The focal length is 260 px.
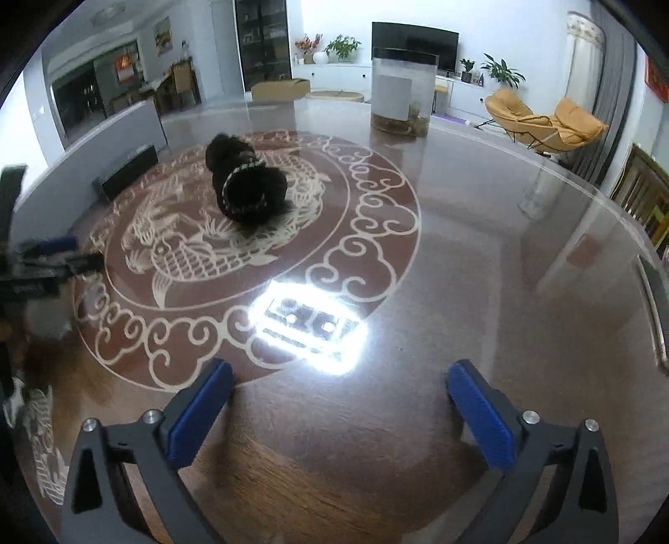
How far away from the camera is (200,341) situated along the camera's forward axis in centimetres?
13.6

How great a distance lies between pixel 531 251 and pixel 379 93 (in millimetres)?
273

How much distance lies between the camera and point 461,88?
1913mm

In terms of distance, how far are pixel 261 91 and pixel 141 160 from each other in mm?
2912

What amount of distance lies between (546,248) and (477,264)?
9.6 cm

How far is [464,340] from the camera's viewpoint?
13.6cm

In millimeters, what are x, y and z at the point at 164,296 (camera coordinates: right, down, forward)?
(-125, 8, 156)

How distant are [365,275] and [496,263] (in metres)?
0.106

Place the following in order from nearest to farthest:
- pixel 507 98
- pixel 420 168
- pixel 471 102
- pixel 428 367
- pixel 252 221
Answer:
pixel 428 367 → pixel 252 221 → pixel 420 168 → pixel 507 98 → pixel 471 102

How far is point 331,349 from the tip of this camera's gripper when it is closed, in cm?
0.8

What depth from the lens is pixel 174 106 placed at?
8.996ft

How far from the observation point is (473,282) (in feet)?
0.530

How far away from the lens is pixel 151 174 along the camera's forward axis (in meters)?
0.286

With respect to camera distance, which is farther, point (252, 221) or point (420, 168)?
point (420, 168)

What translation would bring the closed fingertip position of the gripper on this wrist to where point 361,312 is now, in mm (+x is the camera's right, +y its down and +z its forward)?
(13, -21, 20)

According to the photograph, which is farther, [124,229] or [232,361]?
[124,229]

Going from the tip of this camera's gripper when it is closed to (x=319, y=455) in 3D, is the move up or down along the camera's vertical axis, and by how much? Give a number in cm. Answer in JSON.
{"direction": "down", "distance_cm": 4.3}

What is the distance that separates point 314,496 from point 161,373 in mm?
110

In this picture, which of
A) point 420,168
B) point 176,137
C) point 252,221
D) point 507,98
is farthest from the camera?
point 507,98

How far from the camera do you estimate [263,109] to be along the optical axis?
0.429 m

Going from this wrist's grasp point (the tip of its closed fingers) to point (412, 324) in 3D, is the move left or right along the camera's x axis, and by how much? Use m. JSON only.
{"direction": "right", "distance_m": 0.042}

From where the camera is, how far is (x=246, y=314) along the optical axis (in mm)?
148

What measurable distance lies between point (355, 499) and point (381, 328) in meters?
0.093

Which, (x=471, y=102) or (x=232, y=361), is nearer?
(x=232, y=361)

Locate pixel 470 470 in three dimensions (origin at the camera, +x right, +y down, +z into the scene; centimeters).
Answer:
(6.6, 9.2, 9.2)

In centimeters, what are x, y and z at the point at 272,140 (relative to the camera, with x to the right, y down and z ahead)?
(-9.1, -20.3, 31.0)

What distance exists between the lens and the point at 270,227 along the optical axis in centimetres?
19.4
